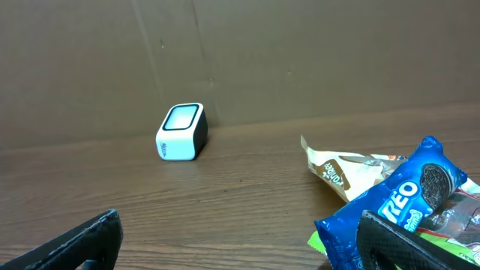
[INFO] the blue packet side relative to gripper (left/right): right
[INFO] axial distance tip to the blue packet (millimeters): 119
